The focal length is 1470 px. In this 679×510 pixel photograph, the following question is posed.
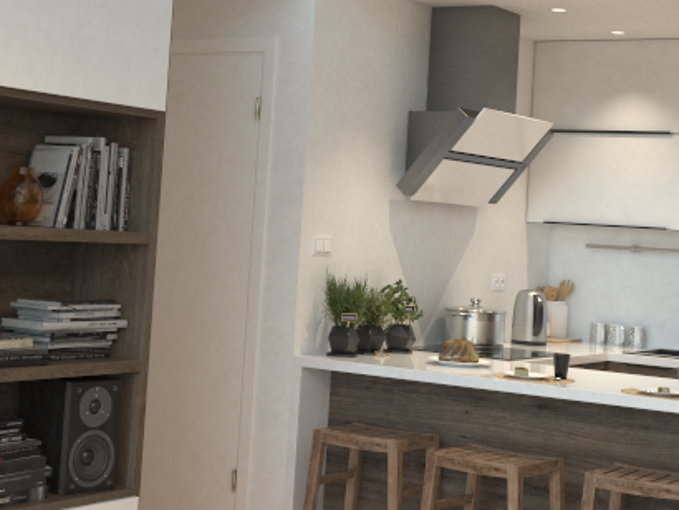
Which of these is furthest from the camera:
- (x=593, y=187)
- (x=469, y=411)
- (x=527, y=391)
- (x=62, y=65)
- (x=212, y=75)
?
(x=593, y=187)

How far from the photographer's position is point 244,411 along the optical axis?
6.00 m

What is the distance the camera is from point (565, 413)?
550 cm

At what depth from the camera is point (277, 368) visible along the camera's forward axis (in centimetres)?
593

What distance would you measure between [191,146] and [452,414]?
1569 mm

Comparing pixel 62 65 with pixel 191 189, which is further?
pixel 191 189

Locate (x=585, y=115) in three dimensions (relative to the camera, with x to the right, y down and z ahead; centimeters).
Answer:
(125, -71, 746)

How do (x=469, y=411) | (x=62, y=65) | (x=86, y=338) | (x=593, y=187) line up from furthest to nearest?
1. (x=593, y=187)
2. (x=469, y=411)
3. (x=86, y=338)
4. (x=62, y=65)

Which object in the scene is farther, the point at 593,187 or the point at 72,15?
the point at 593,187

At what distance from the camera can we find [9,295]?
4528 millimetres

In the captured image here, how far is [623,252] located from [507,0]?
73.7 inches

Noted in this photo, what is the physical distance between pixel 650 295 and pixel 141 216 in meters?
3.74

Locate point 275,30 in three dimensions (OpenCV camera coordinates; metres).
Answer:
(-0.26, -0.92, 5.96)

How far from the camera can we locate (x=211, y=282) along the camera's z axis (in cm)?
611

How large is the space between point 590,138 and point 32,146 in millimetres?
3657

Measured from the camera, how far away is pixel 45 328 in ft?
14.1

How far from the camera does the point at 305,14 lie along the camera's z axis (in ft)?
19.3

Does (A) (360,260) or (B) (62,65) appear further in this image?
(A) (360,260)

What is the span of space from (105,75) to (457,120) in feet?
7.42

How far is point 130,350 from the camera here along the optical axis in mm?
4617

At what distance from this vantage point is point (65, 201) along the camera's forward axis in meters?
4.39

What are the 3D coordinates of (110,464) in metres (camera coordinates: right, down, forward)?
(-0.70, 0.63, 4.54)

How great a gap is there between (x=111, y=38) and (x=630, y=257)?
13.2 feet
